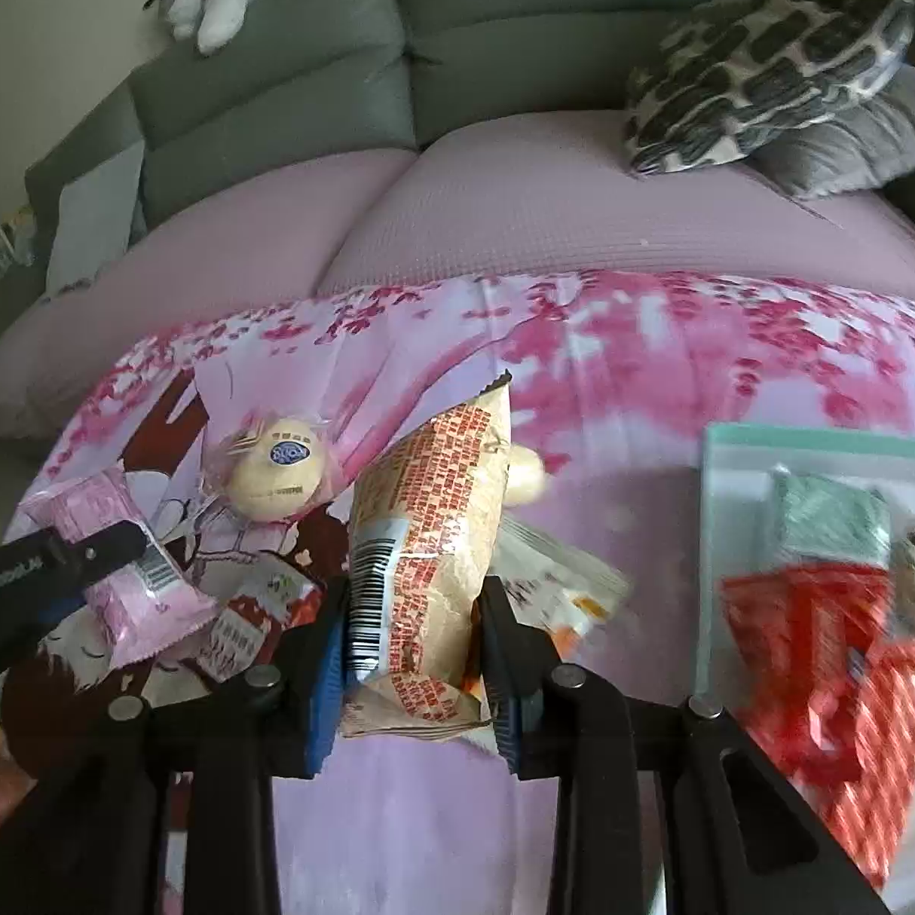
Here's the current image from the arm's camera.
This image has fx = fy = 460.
### How wide must the gripper open to fit around the orange-printed snack packet at [427, 501]? Give it in cm. Use a full sentence.
The breadth of the orange-printed snack packet at [427, 501] is about 3.4 cm.

